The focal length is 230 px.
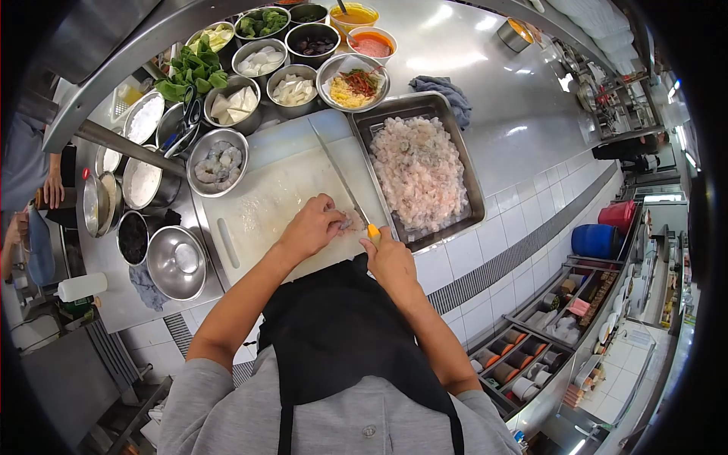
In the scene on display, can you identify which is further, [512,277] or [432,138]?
[512,277]

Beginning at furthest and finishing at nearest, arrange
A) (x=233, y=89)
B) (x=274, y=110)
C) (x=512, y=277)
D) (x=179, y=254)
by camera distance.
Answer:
(x=512, y=277)
(x=274, y=110)
(x=179, y=254)
(x=233, y=89)

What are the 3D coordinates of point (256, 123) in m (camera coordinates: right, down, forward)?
(-0.241, -0.264, 0.496)

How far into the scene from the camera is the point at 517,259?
1819 millimetres

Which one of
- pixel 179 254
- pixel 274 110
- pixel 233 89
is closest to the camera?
pixel 233 89

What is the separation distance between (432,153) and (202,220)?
58.7 cm

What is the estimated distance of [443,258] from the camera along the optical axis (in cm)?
159.4

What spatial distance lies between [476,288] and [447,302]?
0.952 feet

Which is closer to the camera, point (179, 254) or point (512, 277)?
point (179, 254)

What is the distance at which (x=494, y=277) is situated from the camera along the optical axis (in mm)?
1785

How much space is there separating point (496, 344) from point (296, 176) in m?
1.863

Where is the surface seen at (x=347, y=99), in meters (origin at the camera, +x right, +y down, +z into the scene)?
(-0.013, -0.293, 0.460)

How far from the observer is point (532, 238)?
1827mm

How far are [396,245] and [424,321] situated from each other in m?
0.146

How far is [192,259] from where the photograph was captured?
47.1 centimetres

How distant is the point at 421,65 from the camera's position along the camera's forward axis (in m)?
1.136

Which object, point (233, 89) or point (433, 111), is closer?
point (233, 89)

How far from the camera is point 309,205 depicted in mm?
426

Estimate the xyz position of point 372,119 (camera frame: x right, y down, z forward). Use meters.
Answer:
(0.048, -0.288, 0.554)

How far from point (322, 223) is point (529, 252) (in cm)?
236.9

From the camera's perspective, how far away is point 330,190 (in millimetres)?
504

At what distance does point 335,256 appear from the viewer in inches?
20.02

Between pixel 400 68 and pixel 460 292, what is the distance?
1816 millimetres
